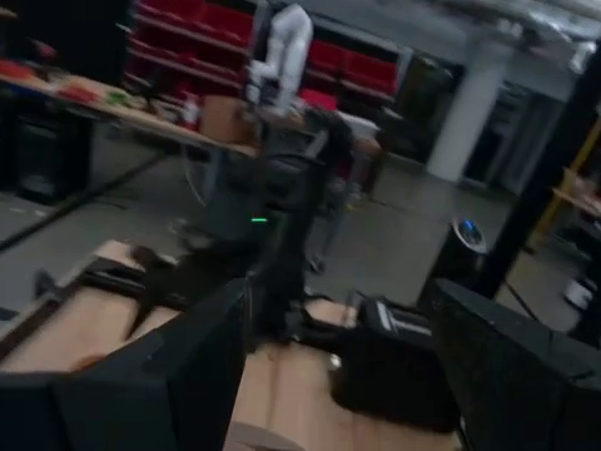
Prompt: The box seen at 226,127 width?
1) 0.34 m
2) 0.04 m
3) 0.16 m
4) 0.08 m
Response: 1) 0.34 m

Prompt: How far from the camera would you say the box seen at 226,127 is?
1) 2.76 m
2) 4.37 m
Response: 1) 2.76 m

